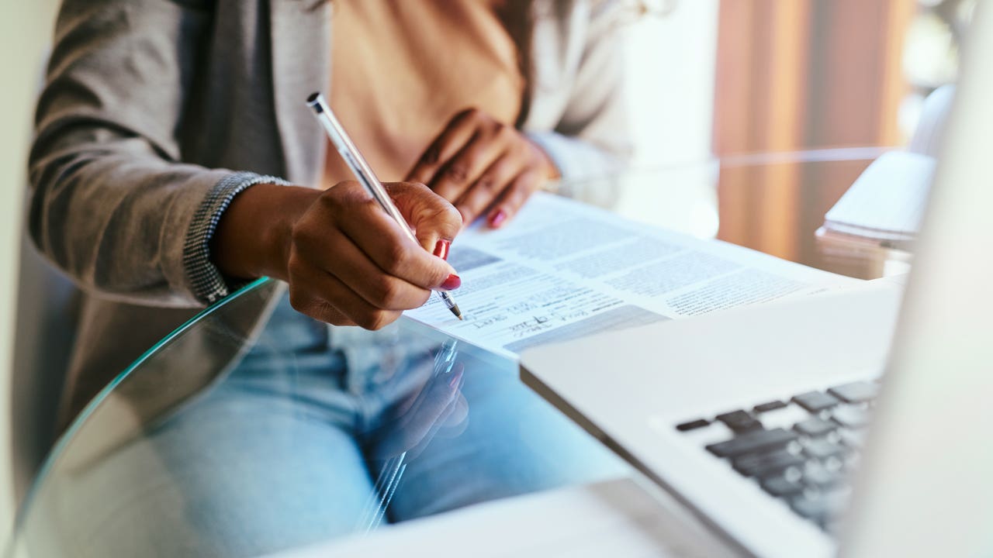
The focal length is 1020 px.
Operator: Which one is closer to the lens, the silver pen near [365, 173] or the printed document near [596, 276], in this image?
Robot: silver pen
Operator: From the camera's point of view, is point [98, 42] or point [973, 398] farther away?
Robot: point [98, 42]
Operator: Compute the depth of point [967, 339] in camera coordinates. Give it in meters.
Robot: 0.278
